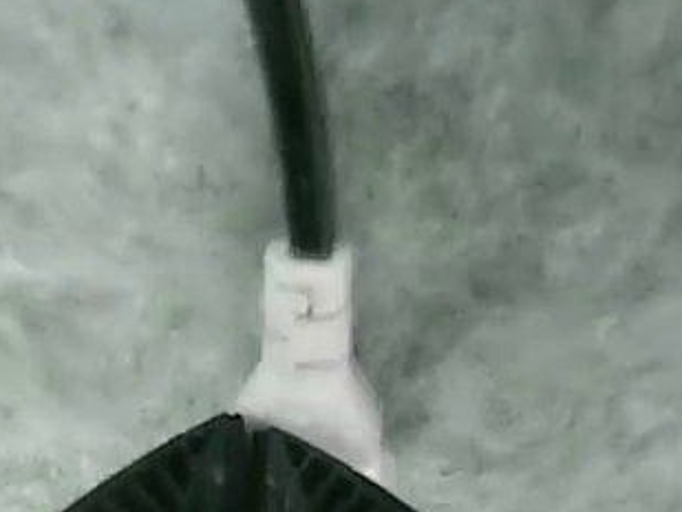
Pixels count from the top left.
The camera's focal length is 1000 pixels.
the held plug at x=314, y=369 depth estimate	12.5 centimeters
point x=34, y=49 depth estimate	11.3 centimeters
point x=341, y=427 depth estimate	12.8 centimeters
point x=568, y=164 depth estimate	11.8 centimeters
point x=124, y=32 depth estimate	11.3 centimeters
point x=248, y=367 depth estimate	13.9 centimeters
